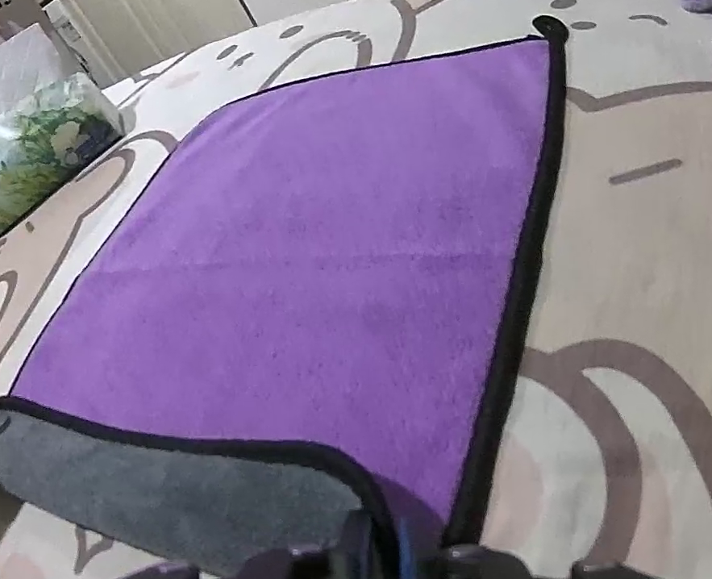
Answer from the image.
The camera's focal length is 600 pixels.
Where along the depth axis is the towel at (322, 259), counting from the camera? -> 279 millimeters
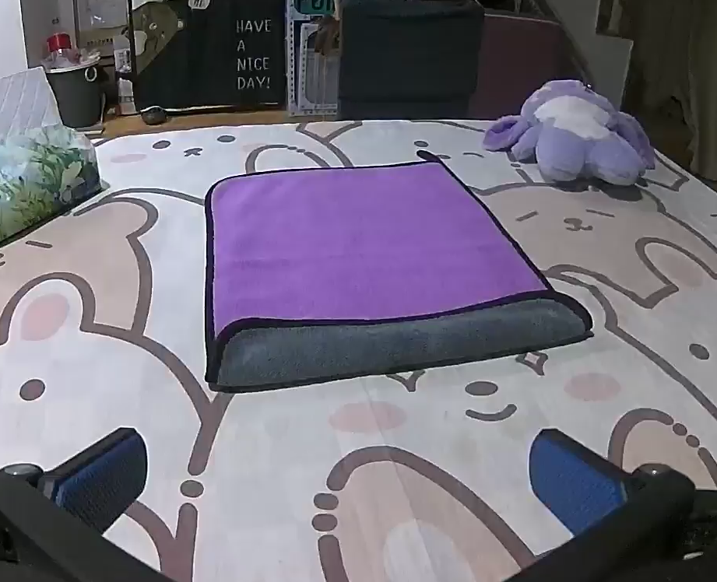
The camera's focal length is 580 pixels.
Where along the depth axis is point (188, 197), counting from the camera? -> 610 millimeters
